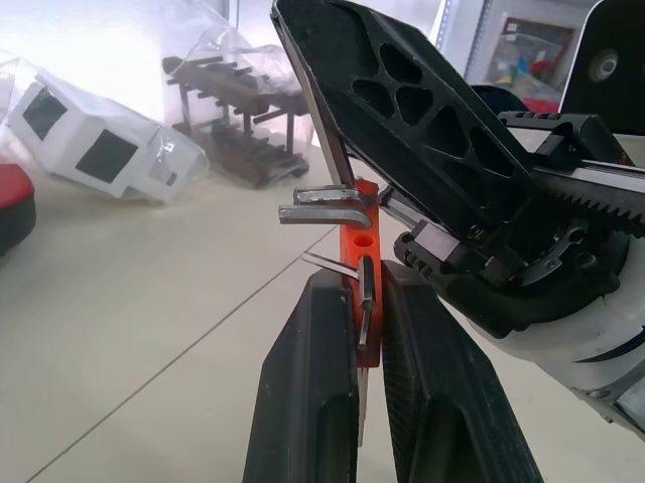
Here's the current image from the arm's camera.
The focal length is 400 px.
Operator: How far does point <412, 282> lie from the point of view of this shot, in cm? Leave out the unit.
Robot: 7.8
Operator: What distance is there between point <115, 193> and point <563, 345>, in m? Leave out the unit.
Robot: 0.423
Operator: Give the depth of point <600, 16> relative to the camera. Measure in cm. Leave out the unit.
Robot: 10.6
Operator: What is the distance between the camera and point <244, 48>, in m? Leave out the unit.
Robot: 0.572
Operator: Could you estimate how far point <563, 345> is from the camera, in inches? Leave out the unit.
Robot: 4.9
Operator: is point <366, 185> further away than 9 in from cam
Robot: No
